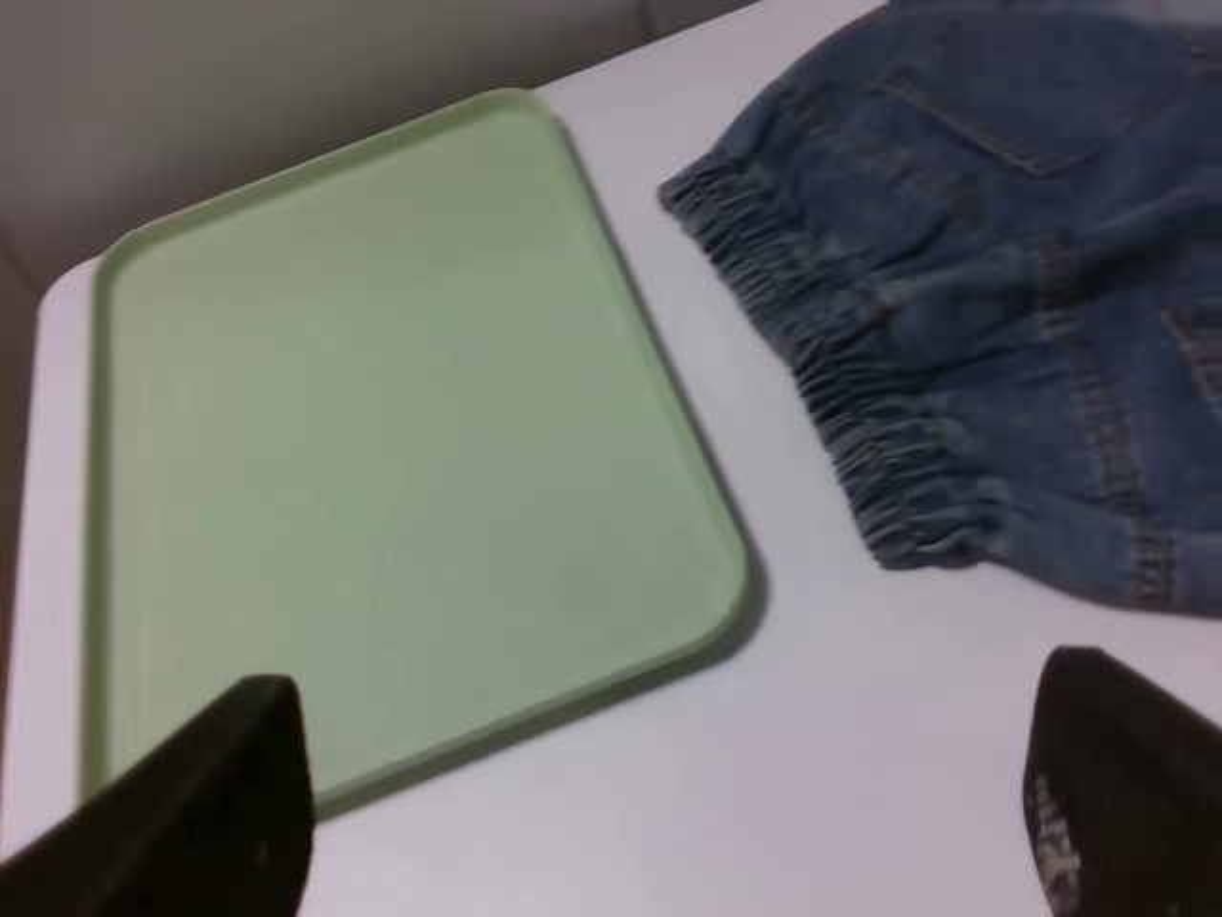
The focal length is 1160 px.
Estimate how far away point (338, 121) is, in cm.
66.0
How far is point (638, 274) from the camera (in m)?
0.537
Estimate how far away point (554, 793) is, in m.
0.391
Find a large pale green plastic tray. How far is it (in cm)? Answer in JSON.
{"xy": [401, 476], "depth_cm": 49.0}
